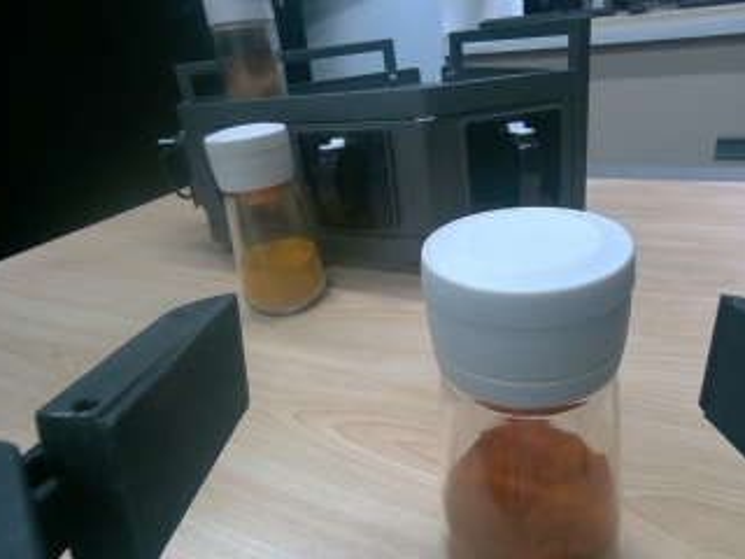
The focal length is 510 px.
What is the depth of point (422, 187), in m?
0.406
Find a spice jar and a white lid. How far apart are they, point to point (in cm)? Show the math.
Spice jar: at (524, 266), depth ≈ 12.9 cm
White lid: at (247, 150), depth ≈ 36.6 cm
Gap across the image ≈ 17.9 cm
Depth gap = 36.6 - 12.9 = 23.7 cm
Total distance = sqrt(gap across the image^2 + depth gap^2) = sqrt(17.9^2 + 23.7^2) = 29.7 cm
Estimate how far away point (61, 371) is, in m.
0.377
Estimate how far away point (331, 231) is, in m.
0.481
